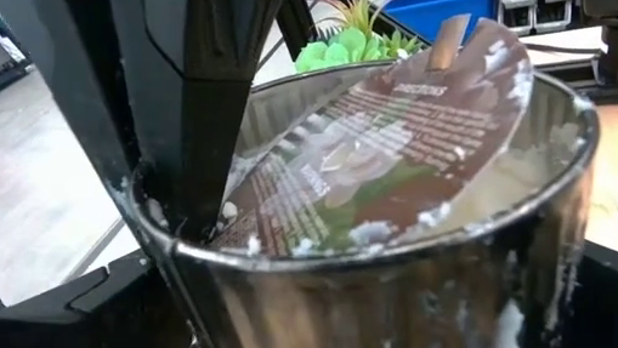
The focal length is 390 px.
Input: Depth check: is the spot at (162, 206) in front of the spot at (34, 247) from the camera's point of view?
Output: Yes.
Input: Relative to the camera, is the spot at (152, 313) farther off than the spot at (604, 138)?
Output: No.
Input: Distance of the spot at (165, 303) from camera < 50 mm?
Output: No.
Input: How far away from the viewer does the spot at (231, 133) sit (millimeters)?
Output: 63 mm or so.
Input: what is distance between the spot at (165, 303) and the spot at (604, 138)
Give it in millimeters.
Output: My estimate is 454 mm.
